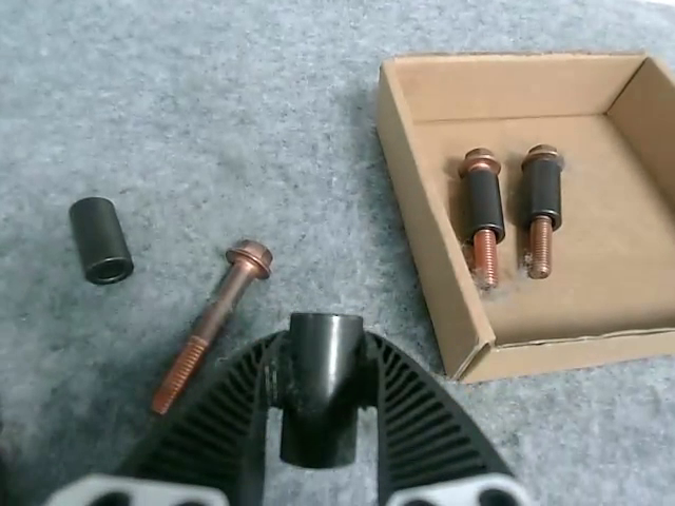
At its longest, the short dark metal sleeve at pixel column 107, row 263 measures roughly 3.7 centimetres.
Between the cardboard box at pixel column 603, row 108 and the copper bolt at pixel column 249, row 257, the more distant from the lens is the cardboard box.
Relative to the camera, the short dark metal sleeve at pixel column 107, row 263 sits at a depth of 18.5 centimetres.
